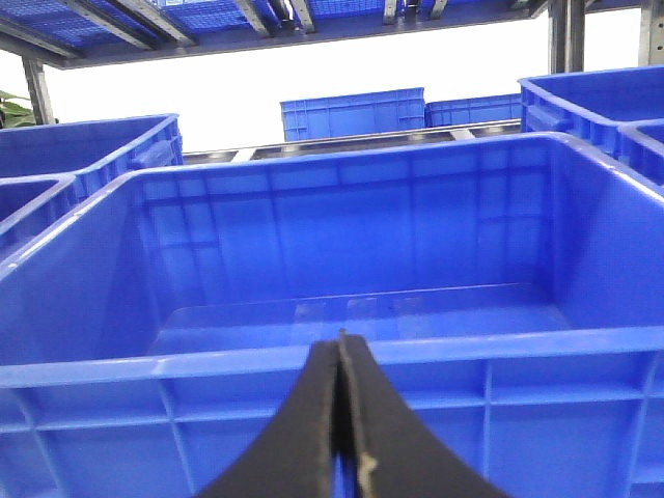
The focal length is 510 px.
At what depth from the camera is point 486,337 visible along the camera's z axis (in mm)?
213

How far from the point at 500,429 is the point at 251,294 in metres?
0.370

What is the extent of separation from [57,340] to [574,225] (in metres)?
0.421

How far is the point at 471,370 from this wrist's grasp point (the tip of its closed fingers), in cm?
11.5

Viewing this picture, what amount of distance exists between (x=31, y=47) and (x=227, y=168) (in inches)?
68.60

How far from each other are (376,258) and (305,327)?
0.336 feet

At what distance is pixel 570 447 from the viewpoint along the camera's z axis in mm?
229

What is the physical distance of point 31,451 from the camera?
0.240 m

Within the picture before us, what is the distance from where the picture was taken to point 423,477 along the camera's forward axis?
64mm

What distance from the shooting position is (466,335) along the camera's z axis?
47.6 cm

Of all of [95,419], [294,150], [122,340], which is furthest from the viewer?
[294,150]

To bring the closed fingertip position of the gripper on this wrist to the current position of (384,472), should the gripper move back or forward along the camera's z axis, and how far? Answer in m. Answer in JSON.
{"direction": "back", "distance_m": 0.051}

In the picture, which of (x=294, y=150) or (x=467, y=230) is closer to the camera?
(x=467, y=230)

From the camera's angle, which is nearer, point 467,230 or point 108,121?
point 467,230

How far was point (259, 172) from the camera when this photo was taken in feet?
1.650

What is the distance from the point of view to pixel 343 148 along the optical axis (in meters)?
1.169

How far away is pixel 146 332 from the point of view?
0.505 meters

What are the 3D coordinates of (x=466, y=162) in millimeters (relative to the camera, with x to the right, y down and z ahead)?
(133, -72, 493)

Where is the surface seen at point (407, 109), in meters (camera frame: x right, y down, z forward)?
(0.230, -0.374, 1.499)

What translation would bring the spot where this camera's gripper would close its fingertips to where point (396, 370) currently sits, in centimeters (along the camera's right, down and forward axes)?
(2.5, 2.4, 9.7)

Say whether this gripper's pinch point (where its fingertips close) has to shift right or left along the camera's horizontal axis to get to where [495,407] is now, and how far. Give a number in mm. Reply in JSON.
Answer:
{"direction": "right", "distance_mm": 68}

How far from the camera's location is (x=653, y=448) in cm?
22.7

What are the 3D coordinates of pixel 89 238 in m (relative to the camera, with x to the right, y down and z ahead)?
(-0.195, 0.001, 0.419)

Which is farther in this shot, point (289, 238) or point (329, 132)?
point (329, 132)

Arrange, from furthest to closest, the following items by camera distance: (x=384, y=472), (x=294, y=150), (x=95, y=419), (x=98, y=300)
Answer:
(x=294, y=150)
(x=98, y=300)
(x=95, y=419)
(x=384, y=472)

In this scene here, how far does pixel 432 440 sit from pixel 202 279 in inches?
19.79

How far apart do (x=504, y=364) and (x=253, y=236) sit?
357 mm
